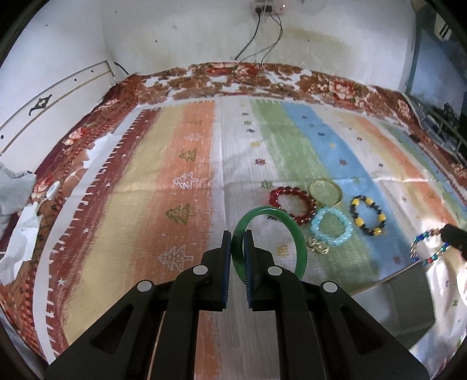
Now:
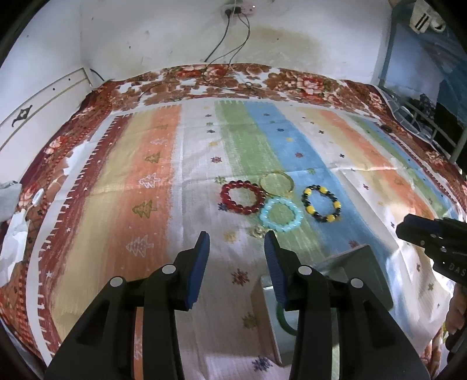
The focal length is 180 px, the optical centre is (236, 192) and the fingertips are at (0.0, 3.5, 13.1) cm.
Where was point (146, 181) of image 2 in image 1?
[181, 181]
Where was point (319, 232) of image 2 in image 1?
[367, 246]
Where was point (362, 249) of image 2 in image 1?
[413, 267]
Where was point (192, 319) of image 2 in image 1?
[239, 344]
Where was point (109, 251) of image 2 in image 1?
[137, 262]
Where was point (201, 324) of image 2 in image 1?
[251, 350]
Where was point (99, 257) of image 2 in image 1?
[125, 268]
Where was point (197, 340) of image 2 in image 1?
[244, 366]
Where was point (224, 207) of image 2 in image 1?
[274, 216]
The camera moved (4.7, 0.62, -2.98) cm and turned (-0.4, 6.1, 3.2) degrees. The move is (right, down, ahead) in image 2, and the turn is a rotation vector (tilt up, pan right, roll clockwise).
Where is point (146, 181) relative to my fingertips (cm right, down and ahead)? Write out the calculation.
Same point in image 1: (181, 181)
Lens distortion: too large to triangulate
Depth ≈ 30.6 cm
Right of the camera ≈ -16.9 cm
Down from the camera ≈ -2.0 cm
From the fingertips = (right, down, depth) - fingertips = (-16.9, -2.0, 30.6) - (0.0, 3.5, 13.1) = (-16.9, -5.5, 17.5) cm
Would closing now pinch that exact spot? no
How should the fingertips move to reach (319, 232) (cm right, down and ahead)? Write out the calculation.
Same point in image 1: (367, 246)
Lens distortion: too large to triangulate
Depth ≈ 26.1 cm
Right of the camera ≈ 13.3 cm
Down from the camera ≈ 6.3 cm
From the fingertips = (right, down, depth) - fingertips = (13.3, 6.3, 26.1) - (0.0, 3.5, 13.1) = (13.3, 2.8, 13.0) cm
Would closing now pinch that exact spot? no
